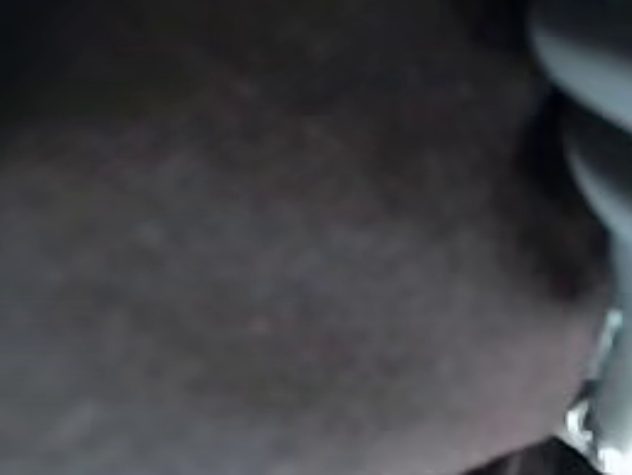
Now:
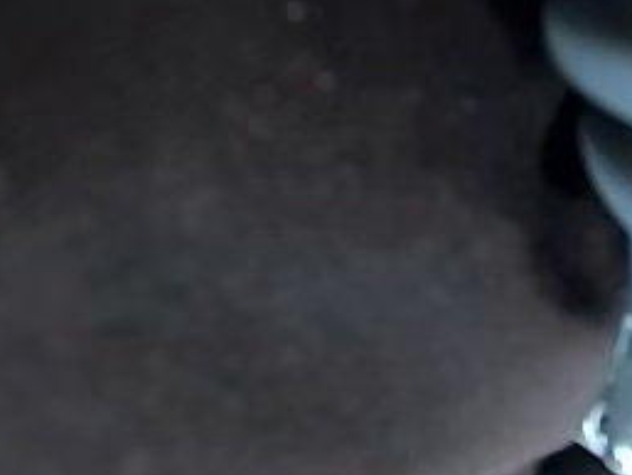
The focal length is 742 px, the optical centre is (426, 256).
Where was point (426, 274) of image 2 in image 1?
moved
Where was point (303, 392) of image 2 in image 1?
moved
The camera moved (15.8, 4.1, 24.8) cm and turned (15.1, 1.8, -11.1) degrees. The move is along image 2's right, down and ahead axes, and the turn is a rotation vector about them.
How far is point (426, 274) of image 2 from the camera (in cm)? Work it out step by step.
In image 1: it moved, so can't triangulate
Estimated depth ≈ 7.5 cm
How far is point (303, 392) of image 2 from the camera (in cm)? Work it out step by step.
In image 1: it moved, so can't triangulate
Estimated depth ≈ 7.0 cm
